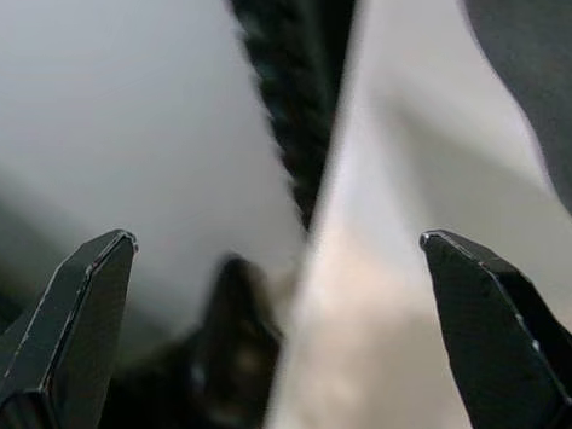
more distant: point (80, 338) or point (116, 272): Point (116, 272).
distance from point (168, 351) to point (45, 297): 827 millimeters.
point (532, 378) z-depth: 76 millimeters.
point (168, 351) camera distance: 856 millimeters.
sensor-to-point (45, 297) distance: 76 millimeters.
